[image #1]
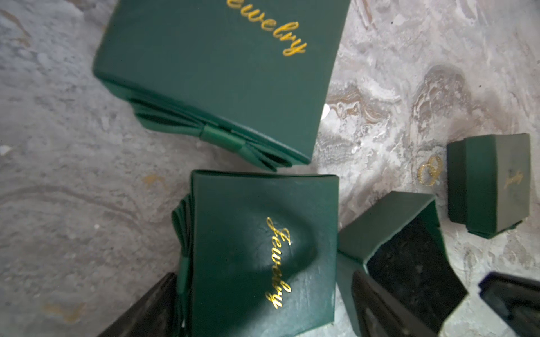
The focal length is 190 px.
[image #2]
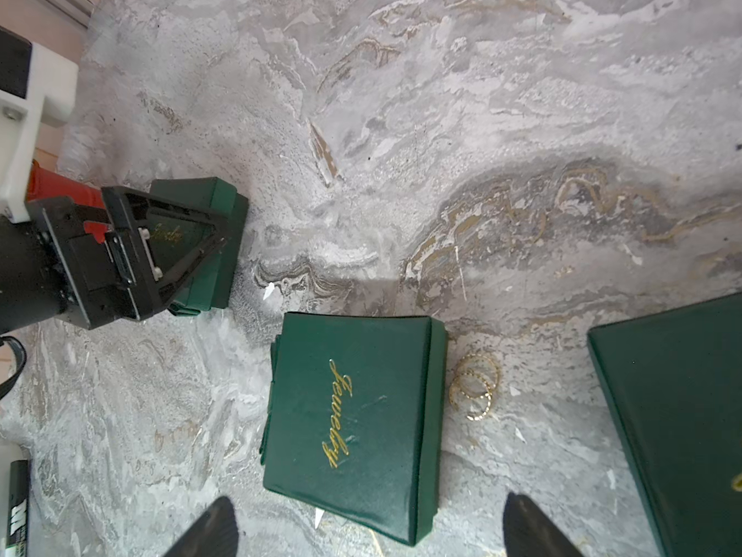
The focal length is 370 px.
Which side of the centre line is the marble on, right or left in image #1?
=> right
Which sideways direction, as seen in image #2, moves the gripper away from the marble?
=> left
